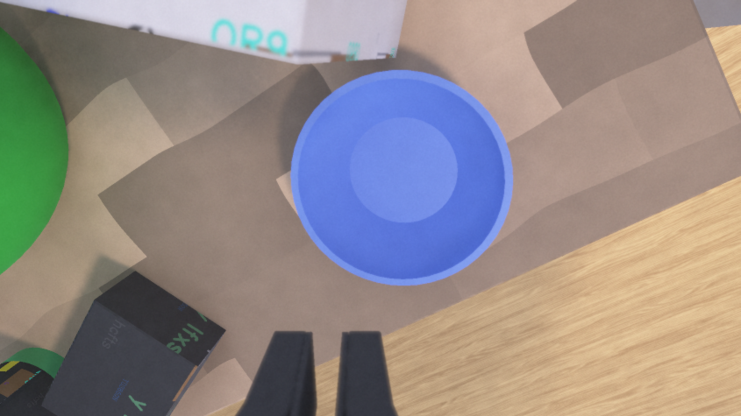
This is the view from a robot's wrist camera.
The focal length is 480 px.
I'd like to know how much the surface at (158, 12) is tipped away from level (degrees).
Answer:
0
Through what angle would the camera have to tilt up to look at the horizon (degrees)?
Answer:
70
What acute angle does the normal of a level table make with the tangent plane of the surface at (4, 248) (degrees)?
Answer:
2
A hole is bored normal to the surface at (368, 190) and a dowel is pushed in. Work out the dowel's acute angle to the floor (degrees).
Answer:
90
